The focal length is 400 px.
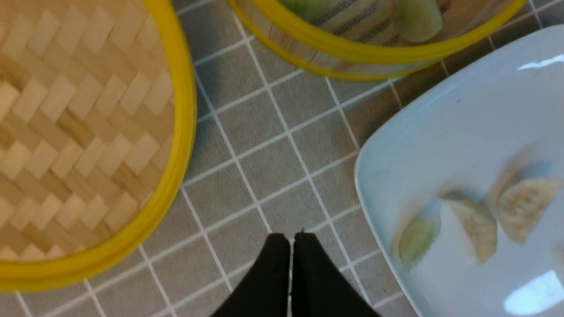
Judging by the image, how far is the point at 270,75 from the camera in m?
0.323

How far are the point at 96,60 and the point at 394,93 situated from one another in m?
0.228

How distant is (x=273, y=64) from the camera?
0.323 m

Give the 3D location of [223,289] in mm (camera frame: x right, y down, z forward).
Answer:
(-48, 100, 317)

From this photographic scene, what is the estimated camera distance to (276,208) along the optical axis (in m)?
0.322

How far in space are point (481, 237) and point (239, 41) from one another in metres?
0.249

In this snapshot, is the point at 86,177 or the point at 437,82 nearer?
the point at 86,177

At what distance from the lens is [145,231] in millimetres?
288

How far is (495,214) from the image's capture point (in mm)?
320

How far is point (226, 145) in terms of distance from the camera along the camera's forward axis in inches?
12.54

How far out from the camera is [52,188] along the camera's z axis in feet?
0.960

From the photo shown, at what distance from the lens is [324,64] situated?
0.980ft

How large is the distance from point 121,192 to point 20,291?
0.319 feet

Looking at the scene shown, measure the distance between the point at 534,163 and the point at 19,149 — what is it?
1.321ft

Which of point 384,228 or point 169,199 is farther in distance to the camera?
point 384,228

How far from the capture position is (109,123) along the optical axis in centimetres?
28.3

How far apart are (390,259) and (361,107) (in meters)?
0.125

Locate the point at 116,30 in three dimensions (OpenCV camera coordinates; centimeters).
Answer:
(-11.0, -8.8, 26.2)

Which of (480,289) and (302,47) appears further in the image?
(480,289)

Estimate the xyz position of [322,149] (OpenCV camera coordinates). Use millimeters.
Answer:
(32, -12, 327)

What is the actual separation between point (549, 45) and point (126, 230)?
358 mm
